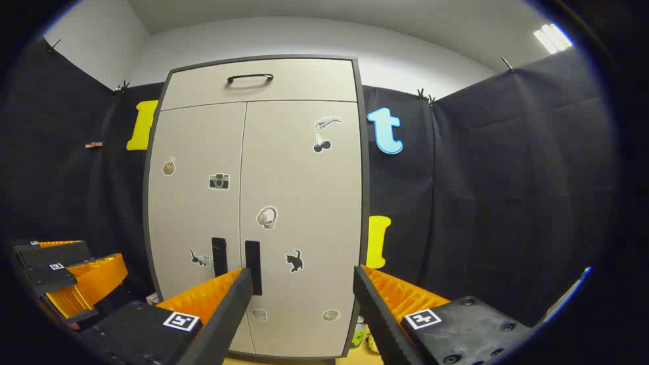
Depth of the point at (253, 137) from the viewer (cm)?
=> 42.5 centimetres
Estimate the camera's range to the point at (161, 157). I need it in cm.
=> 39.1 centimetres
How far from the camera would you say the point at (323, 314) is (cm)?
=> 40.5 centimetres
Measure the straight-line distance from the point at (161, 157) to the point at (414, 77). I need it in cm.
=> 190.5 centimetres
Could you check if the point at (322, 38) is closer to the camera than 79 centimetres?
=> No
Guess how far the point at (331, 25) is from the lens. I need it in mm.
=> 1466 millimetres
